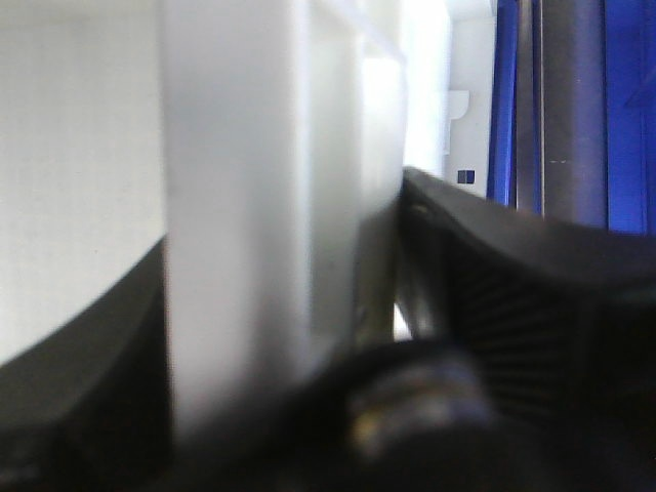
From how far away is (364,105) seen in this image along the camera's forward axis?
0.093 m

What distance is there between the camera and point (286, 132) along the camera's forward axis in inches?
2.60

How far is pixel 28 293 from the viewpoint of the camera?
1.093 ft

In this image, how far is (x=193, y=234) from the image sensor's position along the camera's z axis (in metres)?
0.068

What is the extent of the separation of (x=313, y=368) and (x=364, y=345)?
3.1 cm

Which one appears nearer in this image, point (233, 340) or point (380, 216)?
point (233, 340)

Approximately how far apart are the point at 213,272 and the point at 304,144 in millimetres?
21

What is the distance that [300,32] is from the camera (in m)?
0.066

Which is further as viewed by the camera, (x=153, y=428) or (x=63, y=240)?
(x=63, y=240)

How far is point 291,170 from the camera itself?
67mm

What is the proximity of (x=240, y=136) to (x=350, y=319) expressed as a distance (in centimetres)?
4.3

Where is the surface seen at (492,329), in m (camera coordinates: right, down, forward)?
(0.025, 0.015, 0.078)

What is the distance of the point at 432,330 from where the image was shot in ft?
0.342

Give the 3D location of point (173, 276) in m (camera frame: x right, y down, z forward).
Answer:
(-0.021, 0.006, 0.068)

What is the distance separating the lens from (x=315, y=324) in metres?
0.077

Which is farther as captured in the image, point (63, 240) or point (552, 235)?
point (63, 240)

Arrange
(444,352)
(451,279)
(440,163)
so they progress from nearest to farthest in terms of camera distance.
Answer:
(444,352) < (451,279) < (440,163)

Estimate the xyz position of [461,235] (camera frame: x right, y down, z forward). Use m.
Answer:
(0.022, 0.001, 0.082)

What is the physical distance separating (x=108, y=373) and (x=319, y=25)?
0.188 feet

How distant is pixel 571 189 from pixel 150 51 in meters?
0.261

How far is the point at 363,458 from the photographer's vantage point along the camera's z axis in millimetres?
45

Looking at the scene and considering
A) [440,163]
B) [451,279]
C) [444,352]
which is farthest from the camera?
[440,163]

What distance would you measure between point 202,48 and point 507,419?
70mm
